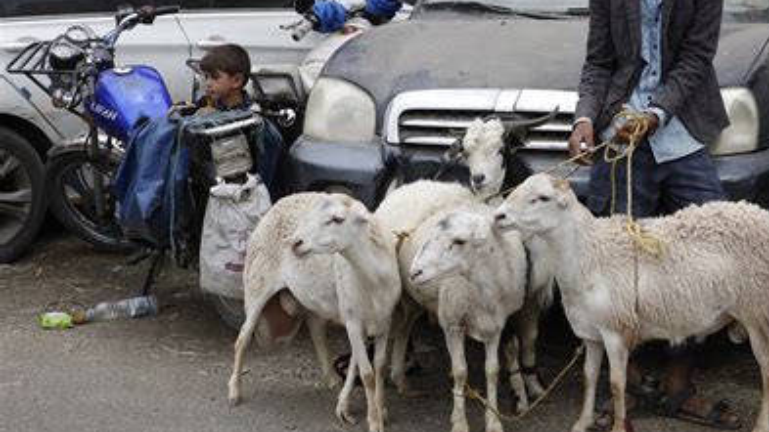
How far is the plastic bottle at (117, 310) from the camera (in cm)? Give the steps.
Endpoints: (86, 316), (158, 304)
Actual size ≈ 36.7 cm
Size in pixels = √((158 − 86)² + (316 − 304)²) = 73 px
Focal length ≈ 1270 px
Depth = focal length × actual size ÷ size in pixels = 1270 × 36.7 ÷ 73 = 638.5 cm
